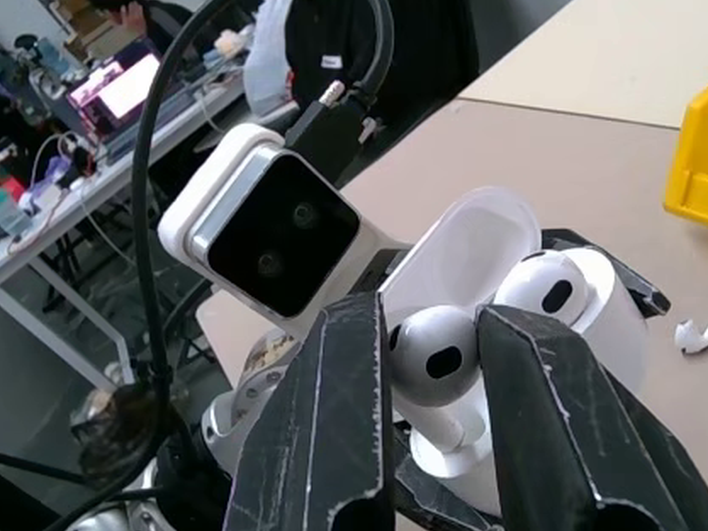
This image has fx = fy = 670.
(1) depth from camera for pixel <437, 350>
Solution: Close to 0.099 m.
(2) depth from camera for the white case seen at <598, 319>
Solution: Close to 0.130 m.
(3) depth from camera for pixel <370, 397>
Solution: Close to 0.068 m.
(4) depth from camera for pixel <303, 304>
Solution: Close to 0.211 m.
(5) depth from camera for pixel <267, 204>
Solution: Close to 0.194 m.
